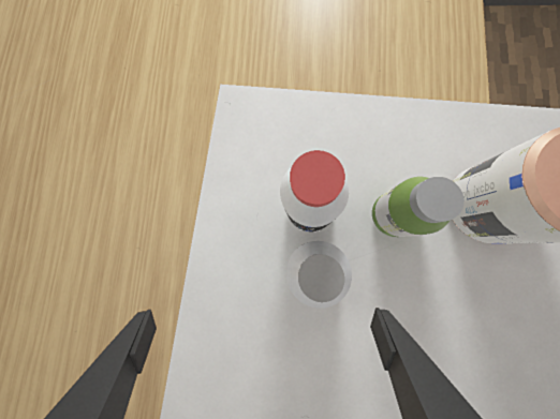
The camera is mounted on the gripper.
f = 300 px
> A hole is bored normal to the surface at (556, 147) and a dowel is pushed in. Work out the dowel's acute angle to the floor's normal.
0°
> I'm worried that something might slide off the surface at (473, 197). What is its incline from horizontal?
90°
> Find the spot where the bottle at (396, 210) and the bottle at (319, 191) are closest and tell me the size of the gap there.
3.7 centimetres
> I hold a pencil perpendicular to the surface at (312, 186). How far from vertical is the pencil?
0°
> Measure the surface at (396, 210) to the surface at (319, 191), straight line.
9.5 centimetres
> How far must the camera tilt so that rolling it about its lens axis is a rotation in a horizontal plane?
8°
